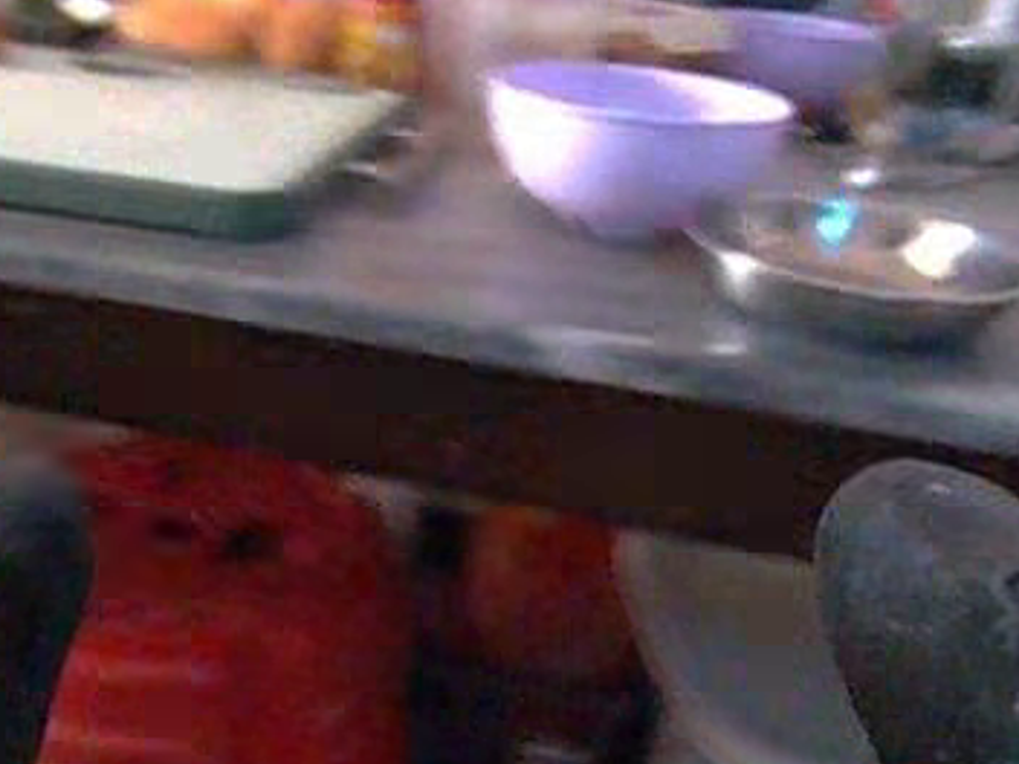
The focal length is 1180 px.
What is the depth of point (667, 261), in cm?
51.9
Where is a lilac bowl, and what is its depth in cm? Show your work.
Pixel: (623, 149)
Opposite edges: (493, 140), (766, 167)
Size in pixels = √((766 − 493)² + (167 − 140)²) = 274 px
Actual size ≈ 12.3 cm
Depth = focal length × actual size / size in pixels = 1180 × 12.3 / 274 = 53.0 cm
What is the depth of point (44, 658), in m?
0.09
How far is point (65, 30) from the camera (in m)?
0.84
